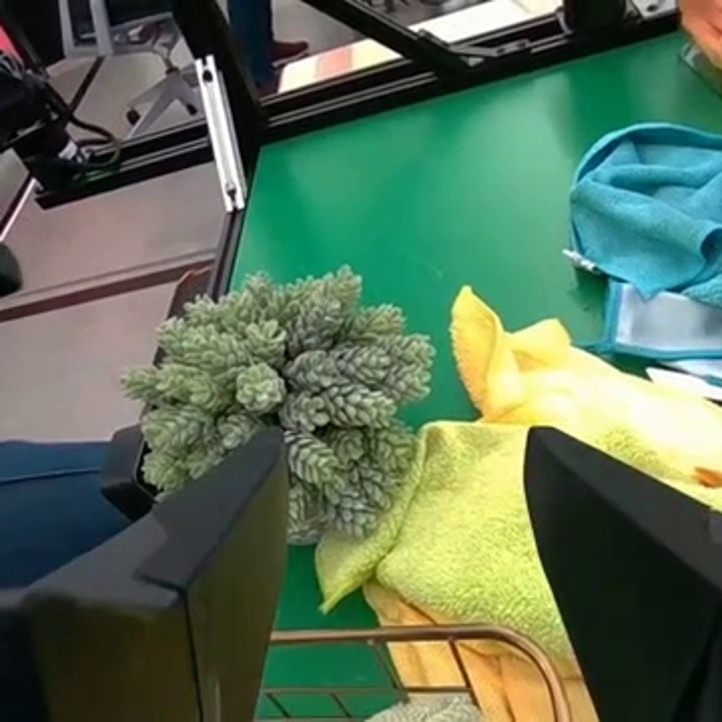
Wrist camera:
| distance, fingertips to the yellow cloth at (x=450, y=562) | 20 cm |
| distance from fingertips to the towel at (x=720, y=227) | 34 cm |
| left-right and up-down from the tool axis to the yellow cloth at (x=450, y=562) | right 4 cm and down 13 cm |
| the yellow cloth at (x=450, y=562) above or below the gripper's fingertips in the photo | below |
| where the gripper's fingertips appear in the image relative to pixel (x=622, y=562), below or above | above |
